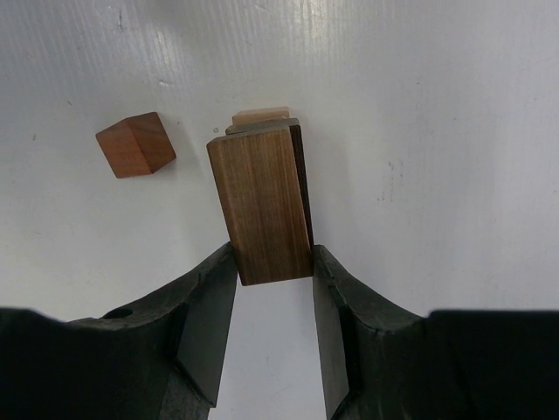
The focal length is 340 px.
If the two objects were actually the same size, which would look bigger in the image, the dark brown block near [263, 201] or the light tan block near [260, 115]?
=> the dark brown block
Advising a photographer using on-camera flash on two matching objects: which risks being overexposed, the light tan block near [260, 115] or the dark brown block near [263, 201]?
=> the dark brown block
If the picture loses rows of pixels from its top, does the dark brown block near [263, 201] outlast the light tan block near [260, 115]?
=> yes
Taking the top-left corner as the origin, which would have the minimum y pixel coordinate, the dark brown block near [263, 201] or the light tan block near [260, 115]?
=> the light tan block
